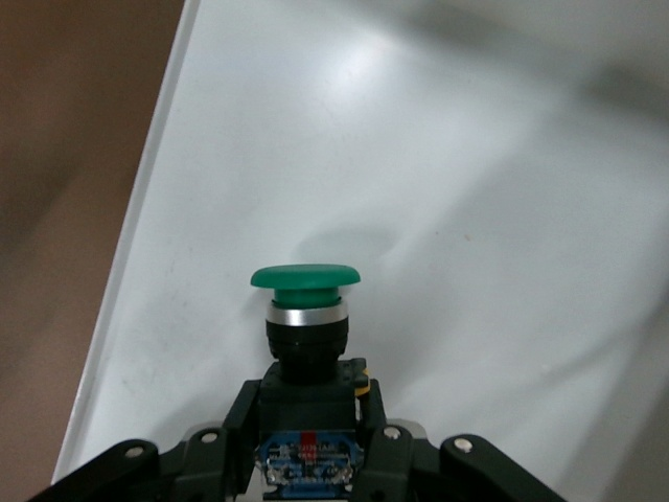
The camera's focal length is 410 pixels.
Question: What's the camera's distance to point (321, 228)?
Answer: About 0.174 m.

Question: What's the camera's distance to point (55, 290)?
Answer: About 0.220 m.

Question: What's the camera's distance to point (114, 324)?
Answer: About 0.183 m.

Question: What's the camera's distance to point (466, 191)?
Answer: About 0.171 m.

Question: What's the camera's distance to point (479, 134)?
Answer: About 0.168 m.

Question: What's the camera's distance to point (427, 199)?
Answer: About 0.172 m.

